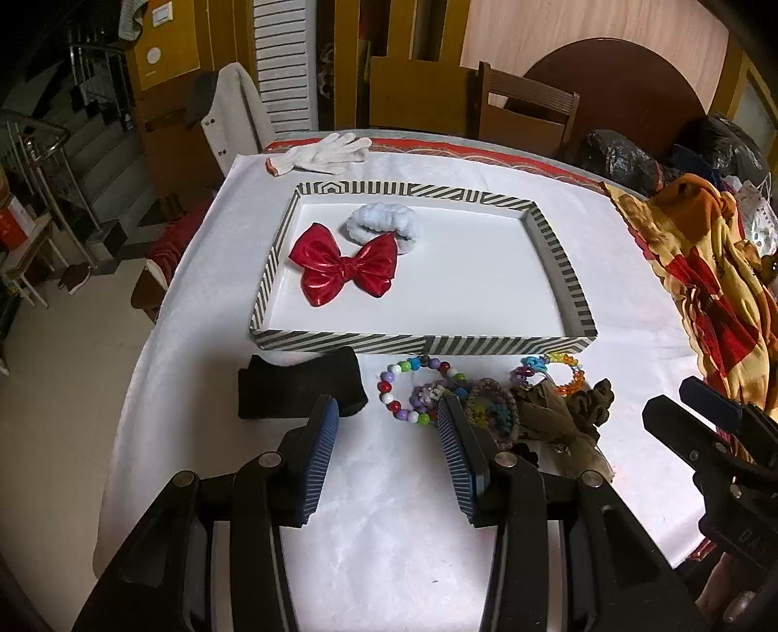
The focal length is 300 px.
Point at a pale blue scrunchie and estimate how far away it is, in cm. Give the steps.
Pixel: (384, 226)
Opposite edges: (347, 217), (418, 233)
Span in the image = √((418 - 347)² + (233 - 217)²) = 73 px
Actual span ≈ 7.9 cm
Distance from the camera = focal length × actual span / span in the image = 300 × 7.9 / 73 = 32.5 cm
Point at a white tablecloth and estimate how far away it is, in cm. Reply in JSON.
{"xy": [370, 535], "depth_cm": 18.3}
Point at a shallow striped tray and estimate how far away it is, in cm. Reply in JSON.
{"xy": [341, 343], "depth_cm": 24.3}
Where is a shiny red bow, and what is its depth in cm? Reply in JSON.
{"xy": [343, 265], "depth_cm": 28.8}
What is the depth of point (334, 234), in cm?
34.0
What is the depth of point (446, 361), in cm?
26.3
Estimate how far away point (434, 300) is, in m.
0.299
